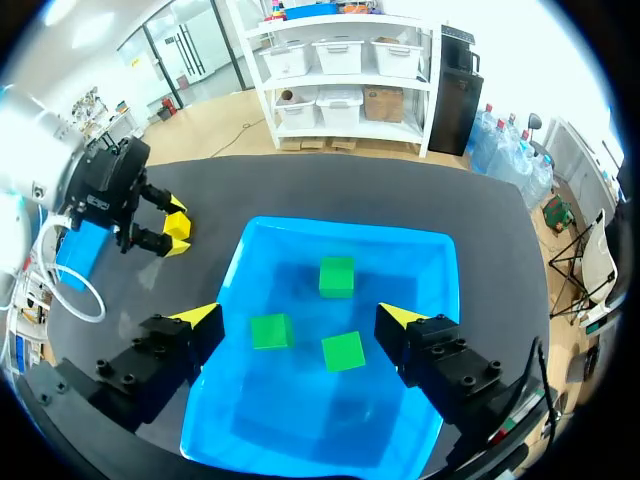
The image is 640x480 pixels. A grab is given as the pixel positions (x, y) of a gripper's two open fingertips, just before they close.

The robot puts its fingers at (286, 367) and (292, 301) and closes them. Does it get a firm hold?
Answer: Yes

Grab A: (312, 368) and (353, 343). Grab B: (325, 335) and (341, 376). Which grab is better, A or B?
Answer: B

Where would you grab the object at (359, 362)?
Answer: [[315, 357], [372, 345]]

